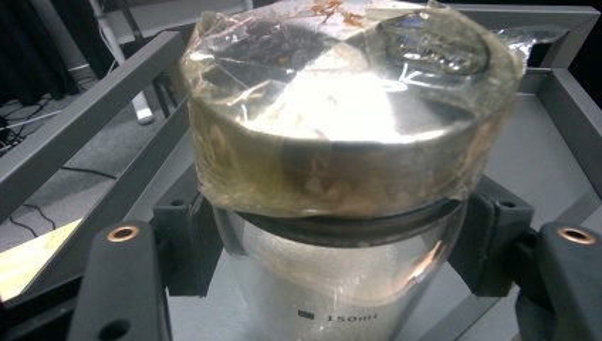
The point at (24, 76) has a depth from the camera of 1.95 m.
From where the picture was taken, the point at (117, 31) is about 1.85 m away.
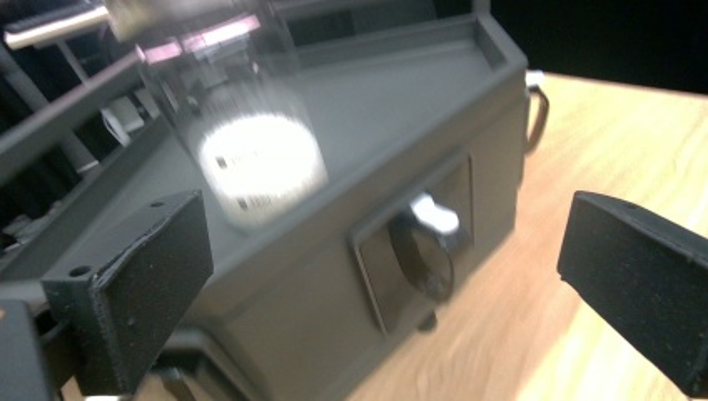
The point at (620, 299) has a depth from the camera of 0.07 m.
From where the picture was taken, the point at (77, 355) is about 0.06 m away.
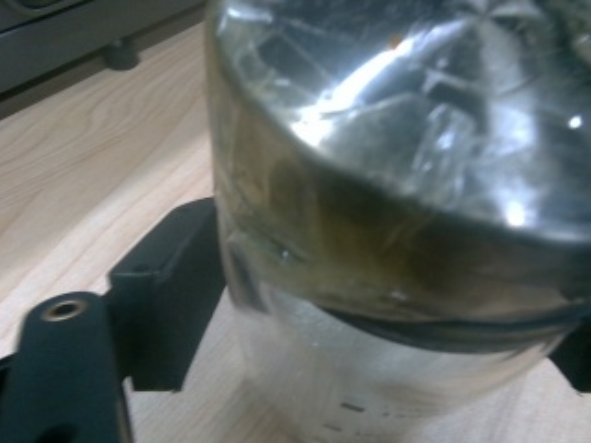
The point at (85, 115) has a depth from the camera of 0.16 m.
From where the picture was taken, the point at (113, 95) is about 0.17 m away.
